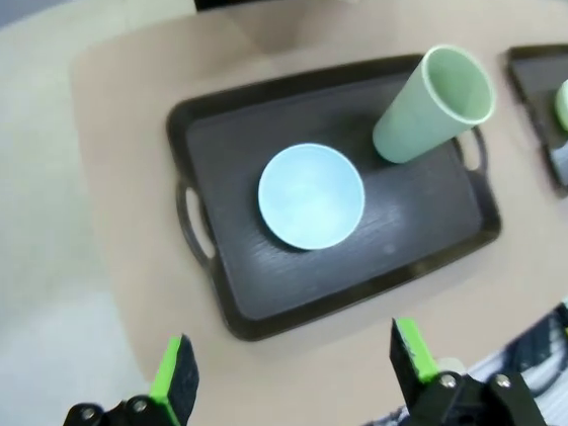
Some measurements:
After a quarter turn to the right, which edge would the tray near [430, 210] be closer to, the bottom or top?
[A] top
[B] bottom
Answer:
B
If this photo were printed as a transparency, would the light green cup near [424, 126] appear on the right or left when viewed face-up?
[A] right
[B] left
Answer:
A
